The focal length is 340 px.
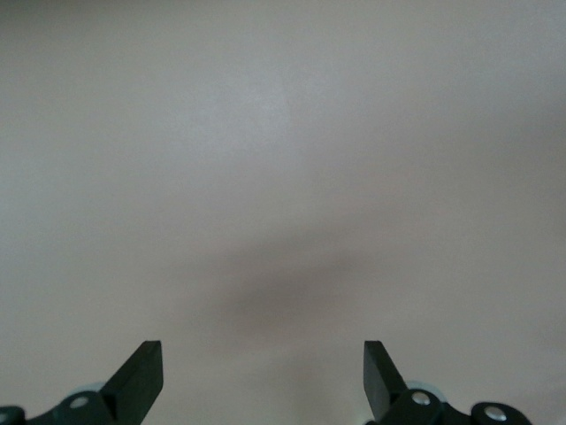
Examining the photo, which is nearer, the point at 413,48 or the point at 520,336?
the point at 413,48

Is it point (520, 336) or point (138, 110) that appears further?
point (520, 336)

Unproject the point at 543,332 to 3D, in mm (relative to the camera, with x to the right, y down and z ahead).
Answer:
(474, 213, 624)

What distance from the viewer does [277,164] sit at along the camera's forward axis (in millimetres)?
563

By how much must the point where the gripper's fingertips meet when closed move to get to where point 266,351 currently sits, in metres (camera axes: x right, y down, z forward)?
(-0.024, 0.180, 0.451)

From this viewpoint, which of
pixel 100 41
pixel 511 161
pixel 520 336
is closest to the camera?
pixel 100 41

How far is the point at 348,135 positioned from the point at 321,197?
0.112 meters

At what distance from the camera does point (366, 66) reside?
1.778 feet

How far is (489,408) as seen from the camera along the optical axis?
0.320 feet

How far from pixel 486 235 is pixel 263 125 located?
429 mm

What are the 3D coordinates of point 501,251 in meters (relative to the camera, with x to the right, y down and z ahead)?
(0.380, 0.061, 0.598)

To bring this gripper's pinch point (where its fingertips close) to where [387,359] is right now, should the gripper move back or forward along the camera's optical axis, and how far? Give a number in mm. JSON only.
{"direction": "back", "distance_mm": 36}

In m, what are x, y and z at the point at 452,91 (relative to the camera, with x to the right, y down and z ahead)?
(0.271, -0.202, 0.552)

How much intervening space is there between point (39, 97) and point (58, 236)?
223mm

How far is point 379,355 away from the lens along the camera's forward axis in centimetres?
13.3

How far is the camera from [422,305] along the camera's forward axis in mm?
611

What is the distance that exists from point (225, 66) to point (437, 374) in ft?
2.157

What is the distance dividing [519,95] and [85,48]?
0.696m

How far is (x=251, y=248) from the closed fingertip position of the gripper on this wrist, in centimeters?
42.3

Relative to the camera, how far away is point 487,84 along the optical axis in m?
0.552

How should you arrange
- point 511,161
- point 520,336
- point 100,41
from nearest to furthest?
1. point 100,41
2. point 511,161
3. point 520,336

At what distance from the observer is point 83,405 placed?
10.2cm

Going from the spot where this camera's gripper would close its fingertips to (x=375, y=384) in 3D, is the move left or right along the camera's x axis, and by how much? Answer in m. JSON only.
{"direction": "right", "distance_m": 0.045}

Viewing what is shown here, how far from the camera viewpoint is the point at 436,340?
0.622 metres

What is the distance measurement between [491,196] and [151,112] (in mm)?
581

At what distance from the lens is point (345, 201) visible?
57.6 cm

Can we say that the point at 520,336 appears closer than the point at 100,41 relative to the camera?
No
